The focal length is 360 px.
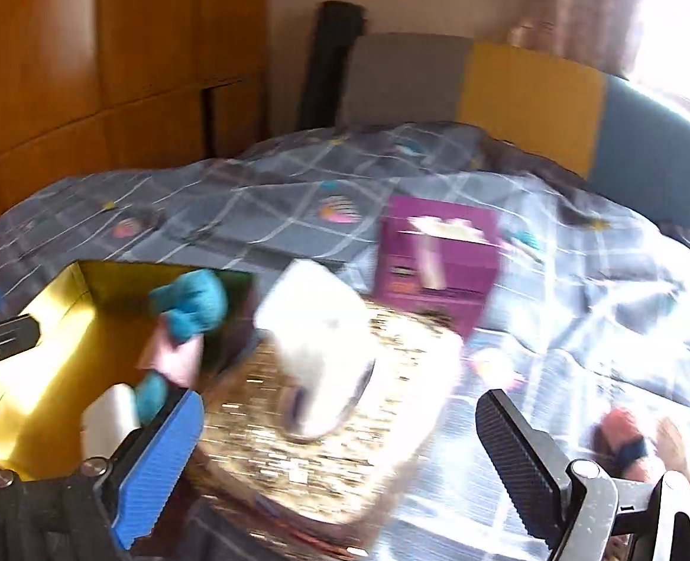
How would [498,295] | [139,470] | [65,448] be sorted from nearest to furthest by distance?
[139,470] < [65,448] < [498,295]

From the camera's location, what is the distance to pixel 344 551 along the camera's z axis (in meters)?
0.131

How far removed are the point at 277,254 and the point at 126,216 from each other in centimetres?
34.3

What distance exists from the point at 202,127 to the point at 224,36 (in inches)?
14.83

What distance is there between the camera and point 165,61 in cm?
93.9

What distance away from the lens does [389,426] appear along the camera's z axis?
0.178 m

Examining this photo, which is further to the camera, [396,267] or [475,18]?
[475,18]

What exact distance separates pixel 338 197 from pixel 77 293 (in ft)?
1.424

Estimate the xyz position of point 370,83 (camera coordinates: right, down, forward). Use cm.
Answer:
(7.9, -59.9, 98.8)

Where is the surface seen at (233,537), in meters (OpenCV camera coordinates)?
(-0.078, 0.181, 0.201)

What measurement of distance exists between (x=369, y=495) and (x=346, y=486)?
1.2 centimetres

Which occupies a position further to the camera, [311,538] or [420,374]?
[420,374]

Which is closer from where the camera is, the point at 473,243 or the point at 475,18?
the point at 473,243

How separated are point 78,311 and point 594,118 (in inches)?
45.28

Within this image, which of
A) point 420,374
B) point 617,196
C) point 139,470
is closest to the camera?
point 139,470

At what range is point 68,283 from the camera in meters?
0.382

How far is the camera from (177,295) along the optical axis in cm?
31.0

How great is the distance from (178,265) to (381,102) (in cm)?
85.0

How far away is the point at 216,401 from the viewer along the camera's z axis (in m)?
0.183

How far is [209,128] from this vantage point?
4.026 ft

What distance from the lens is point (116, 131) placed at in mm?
897

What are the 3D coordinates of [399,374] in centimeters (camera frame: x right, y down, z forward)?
(3.2, 5.5, 20.6)

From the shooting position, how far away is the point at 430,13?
980mm
